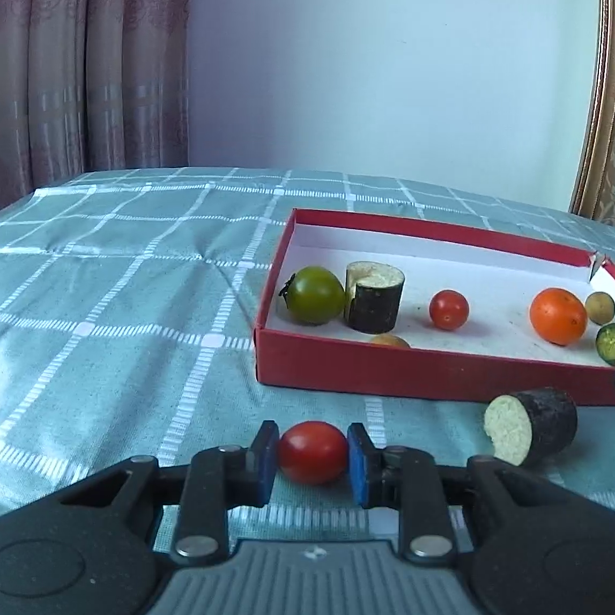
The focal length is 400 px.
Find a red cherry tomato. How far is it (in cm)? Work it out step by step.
Position in the image: (312, 451)
Opposite edges: (313, 420), (313, 486)
Size in pixels = 486 - 420 = 66 px
Physical size ≈ 2.5 cm
Distance = focal length * physical size / size in pixels = 400 * 2.5 / 66 = 15.2 cm
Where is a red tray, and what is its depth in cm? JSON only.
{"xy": [433, 370], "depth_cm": 18.9}
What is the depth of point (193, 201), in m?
0.449
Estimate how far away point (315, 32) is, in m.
0.933
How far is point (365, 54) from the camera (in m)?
0.937
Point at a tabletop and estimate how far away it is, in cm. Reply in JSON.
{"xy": [57, 316], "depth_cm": 23.7}
